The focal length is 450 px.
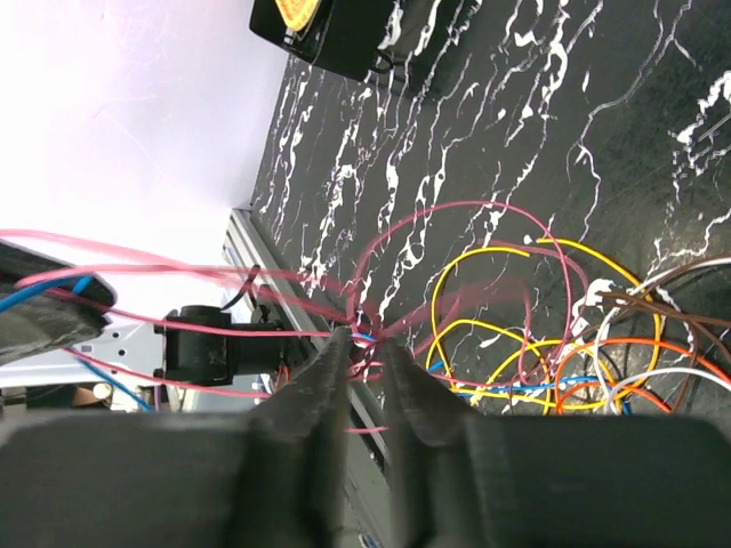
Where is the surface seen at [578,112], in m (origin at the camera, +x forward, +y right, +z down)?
(0.256, 0.120, -0.096)

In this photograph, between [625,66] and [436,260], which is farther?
[436,260]

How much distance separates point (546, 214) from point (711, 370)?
0.386 feet

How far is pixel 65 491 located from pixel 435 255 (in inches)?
12.89

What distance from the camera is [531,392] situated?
27.1 centimetres

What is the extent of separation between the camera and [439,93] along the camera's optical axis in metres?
0.355

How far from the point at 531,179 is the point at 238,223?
0.552 metres

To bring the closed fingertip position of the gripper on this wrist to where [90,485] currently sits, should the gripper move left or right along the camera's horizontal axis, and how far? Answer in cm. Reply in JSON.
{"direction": "left", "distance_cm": 1.8}

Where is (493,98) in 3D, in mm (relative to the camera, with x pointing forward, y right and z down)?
(308, 86, -125)

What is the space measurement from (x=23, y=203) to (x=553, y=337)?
695 millimetres

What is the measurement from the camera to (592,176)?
248 millimetres

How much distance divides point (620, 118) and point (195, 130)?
586 millimetres

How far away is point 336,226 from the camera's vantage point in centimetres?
47.7

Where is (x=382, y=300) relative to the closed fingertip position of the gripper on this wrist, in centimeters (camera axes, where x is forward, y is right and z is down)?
(25.5, 1.3, 0.0)

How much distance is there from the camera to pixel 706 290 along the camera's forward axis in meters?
0.201

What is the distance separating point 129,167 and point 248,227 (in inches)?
7.36

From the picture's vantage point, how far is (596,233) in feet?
0.802

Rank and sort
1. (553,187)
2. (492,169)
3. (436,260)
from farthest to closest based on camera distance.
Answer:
(436,260)
(492,169)
(553,187)

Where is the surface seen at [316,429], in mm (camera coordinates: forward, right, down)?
(68, -8, 23)

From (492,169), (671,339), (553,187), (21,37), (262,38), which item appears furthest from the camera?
(262,38)

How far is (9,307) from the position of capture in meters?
0.103

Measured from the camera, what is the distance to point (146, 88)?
0.596 meters

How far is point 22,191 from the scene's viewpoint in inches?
23.64

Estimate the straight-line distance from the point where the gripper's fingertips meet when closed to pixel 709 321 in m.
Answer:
0.162

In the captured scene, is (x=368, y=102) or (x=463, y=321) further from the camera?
(x=368, y=102)

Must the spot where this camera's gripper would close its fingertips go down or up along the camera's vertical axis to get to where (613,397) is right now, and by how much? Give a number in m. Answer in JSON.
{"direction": "down", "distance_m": 0.042}

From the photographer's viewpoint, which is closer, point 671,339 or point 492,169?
point 671,339
